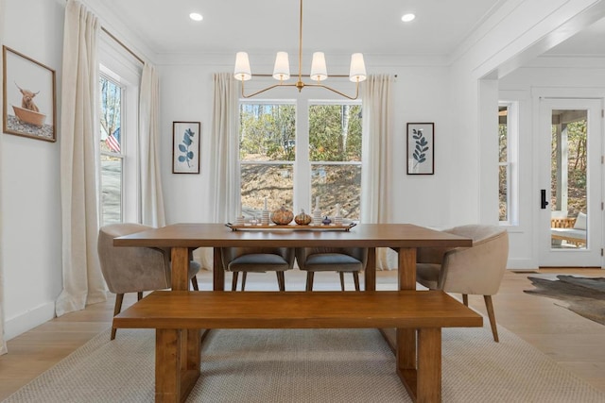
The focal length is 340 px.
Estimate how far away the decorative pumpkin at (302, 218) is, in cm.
237.9
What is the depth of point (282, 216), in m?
2.406
